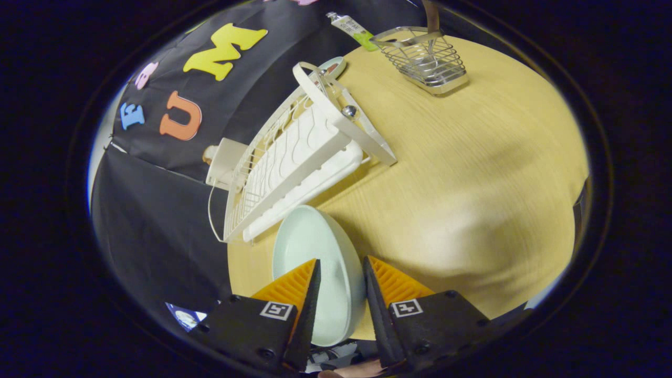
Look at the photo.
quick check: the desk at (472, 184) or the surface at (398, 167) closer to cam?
the desk at (472, 184)
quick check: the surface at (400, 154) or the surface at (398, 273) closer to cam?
the surface at (398, 273)
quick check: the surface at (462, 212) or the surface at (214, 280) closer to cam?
the surface at (462, 212)
